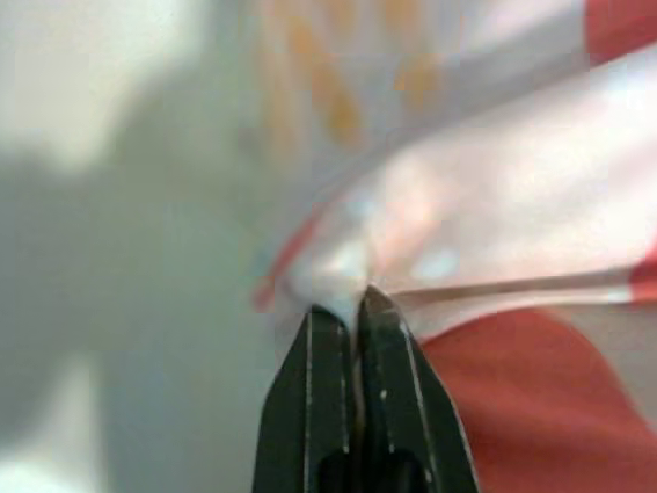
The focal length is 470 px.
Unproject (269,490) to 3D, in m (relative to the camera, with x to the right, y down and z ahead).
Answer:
(-0.008, 0.032, 0.061)

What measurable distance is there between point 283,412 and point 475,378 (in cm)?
4.8

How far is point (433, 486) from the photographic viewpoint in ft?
0.204

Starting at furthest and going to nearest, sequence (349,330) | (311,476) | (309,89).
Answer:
(309,89) → (349,330) → (311,476)

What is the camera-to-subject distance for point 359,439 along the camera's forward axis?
0.074 metres

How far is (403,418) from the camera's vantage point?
0.070 meters

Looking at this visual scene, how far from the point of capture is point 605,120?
0.305 feet

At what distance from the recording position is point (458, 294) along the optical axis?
4.00 inches

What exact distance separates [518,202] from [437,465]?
0.055m

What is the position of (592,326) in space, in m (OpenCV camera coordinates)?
(0.057, 0.017, 0.102)

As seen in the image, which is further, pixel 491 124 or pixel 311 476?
pixel 491 124

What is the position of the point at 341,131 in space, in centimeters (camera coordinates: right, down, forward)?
(0.3, -2.9, 12.0)

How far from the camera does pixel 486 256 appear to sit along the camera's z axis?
0.325ft

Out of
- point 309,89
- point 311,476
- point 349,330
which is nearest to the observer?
point 311,476

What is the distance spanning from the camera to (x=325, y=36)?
12.6 cm

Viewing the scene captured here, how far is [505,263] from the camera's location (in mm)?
99

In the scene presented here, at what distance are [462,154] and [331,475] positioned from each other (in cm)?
6.6

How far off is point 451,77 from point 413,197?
29 millimetres

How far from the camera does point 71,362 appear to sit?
0.148m

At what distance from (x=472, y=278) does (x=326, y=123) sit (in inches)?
2.15

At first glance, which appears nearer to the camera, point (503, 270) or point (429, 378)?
point (429, 378)
